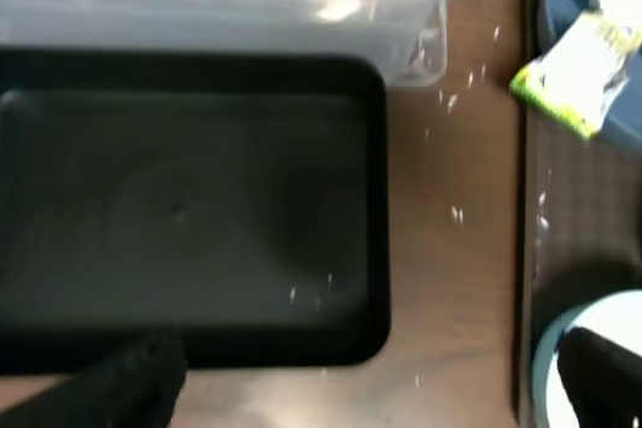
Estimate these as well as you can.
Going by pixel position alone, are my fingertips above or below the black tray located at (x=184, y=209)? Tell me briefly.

In the frame, the fingertips are below the black tray located at (x=184, y=209).

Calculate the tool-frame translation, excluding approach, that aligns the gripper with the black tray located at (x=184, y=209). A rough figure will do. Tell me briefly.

You'd move 12 centimetres to the left and 4 centimetres down.

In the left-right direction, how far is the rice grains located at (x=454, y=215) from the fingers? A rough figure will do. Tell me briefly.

Something like 6 centimetres to the right.

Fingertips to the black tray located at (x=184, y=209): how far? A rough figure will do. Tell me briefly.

21 centimetres away.

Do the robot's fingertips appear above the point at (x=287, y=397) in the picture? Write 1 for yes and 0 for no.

1.

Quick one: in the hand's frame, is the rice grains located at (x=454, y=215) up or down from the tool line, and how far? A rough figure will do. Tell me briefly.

Go 5 centimetres down.

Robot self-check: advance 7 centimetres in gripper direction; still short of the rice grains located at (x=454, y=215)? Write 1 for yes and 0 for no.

1

